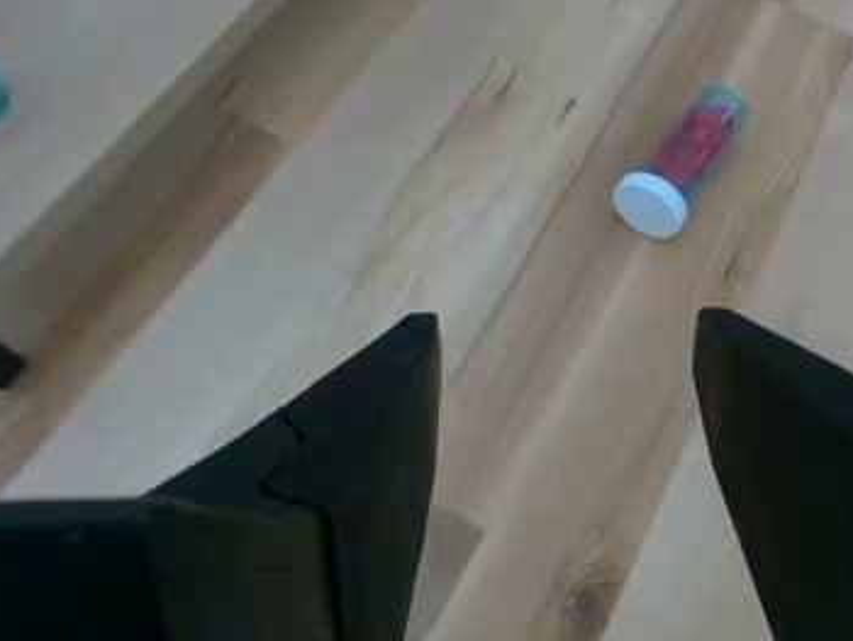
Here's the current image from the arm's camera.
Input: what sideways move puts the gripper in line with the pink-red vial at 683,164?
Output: Right 0.058 metres
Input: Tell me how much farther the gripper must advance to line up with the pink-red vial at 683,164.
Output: 0.182 metres
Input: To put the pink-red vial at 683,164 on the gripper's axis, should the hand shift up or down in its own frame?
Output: Down
